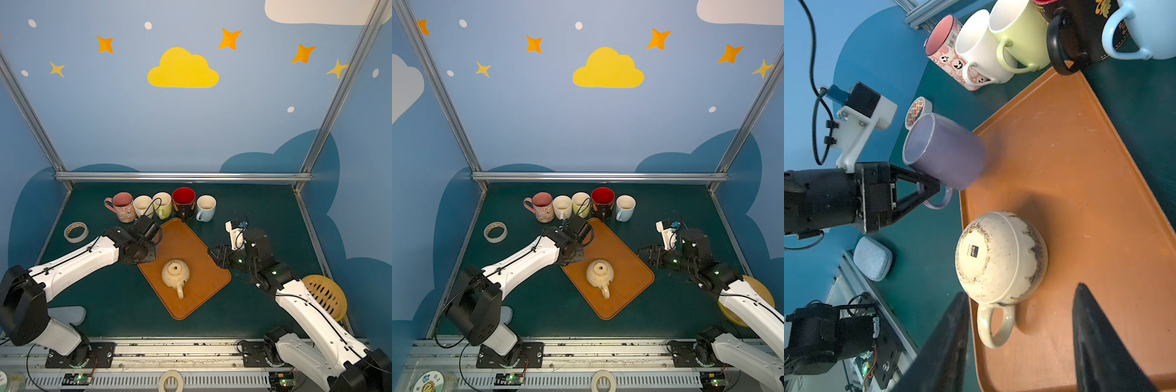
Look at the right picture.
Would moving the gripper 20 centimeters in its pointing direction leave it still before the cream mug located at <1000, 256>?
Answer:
No.
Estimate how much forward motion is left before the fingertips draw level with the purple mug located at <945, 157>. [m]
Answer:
0.212 meters.
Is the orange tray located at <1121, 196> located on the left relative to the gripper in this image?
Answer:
No.
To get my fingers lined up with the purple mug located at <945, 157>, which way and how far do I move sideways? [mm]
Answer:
Something like 79 millimeters to the left.
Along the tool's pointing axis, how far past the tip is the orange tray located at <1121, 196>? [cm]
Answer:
15.3 centimeters ahead.
